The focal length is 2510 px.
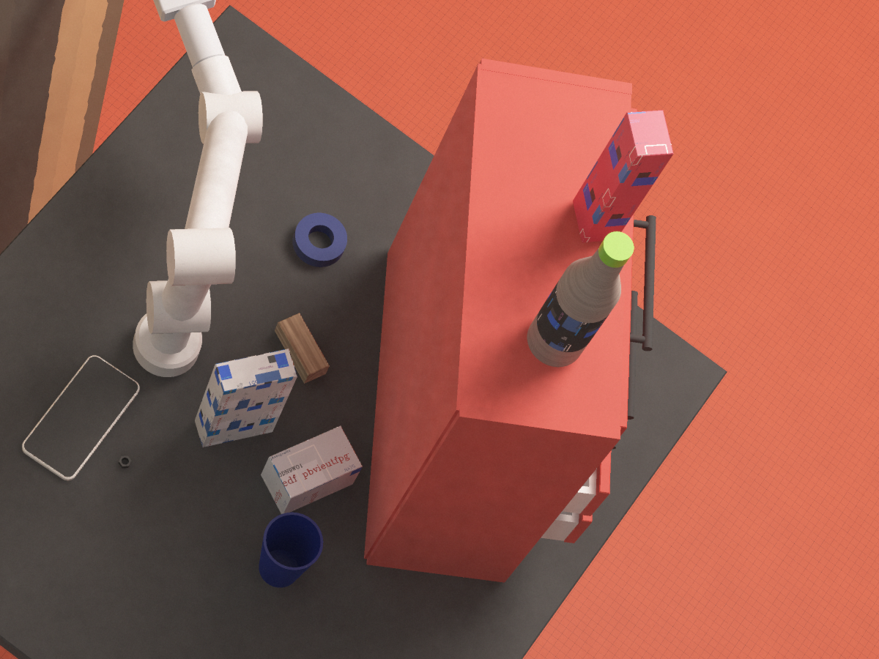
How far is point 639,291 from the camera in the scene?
4.251 metres

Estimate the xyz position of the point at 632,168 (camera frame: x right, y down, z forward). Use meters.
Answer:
(0.190, -0.158, 2.470)

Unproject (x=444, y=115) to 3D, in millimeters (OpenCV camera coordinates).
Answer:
(9, -368, 4304)

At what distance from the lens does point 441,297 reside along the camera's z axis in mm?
2697

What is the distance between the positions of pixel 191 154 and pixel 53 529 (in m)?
0.520

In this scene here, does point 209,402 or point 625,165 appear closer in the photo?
point 625,165

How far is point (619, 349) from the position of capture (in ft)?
8.480

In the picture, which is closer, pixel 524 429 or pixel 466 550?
pixel 524 429

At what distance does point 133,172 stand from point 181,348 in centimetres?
26.1

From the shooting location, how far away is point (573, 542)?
9.504 ft

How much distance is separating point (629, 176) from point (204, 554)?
75.2 cm

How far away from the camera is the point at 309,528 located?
286.2cm

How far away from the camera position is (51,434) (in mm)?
2921

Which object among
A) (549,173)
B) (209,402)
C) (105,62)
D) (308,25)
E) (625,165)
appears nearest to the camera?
(625,165)

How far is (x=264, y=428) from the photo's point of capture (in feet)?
9.742

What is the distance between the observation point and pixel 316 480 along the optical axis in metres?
2.911

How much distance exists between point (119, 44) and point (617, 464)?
1517mm
